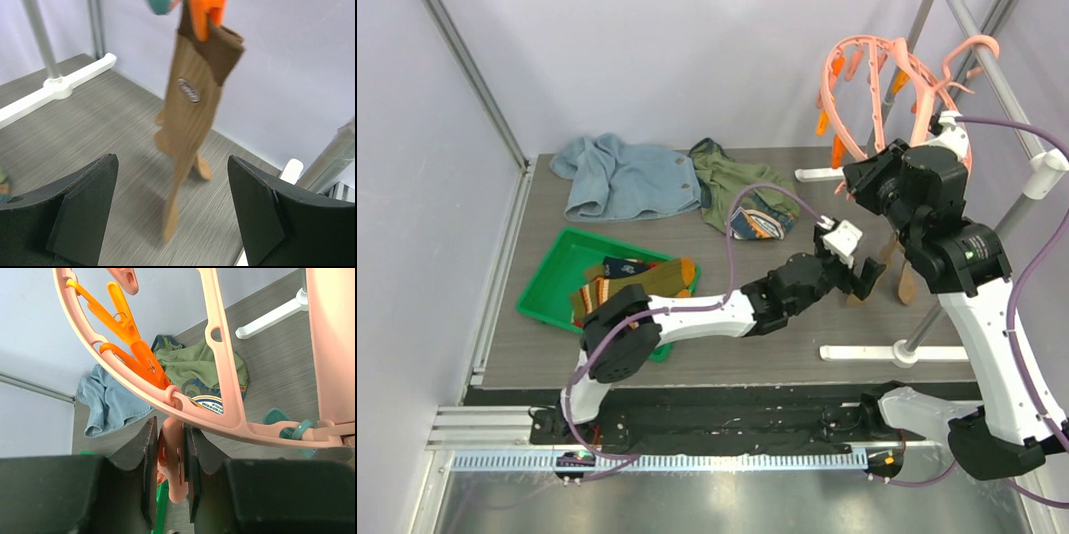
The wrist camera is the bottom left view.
> What depth would a depth sensor at the camera report for pixel [195, 440]? (Unit: millimetres)
109
> Depth-wise, the pink clip at [176, 462] or pixel [305, 340]: which comes first?
pink clip at [176, 462]
> Can you tell how far pixel [214, 368] is from the camera? (Unit: millimetres)
521
> How much is the distance from the pink clip at [176, 462] to pixel [96, 443]? (Unit: millimetres)
752
> Checking: how far is pixel [96, 443] from my camera right now? (Unit: millimetres)
807
> I want to know how far pixel [50, 443] is from the camera. (Unit: millimetres)
888
> how far away is pixel [115, 385] from the camera in this shot
(Unit: millimetres)
760
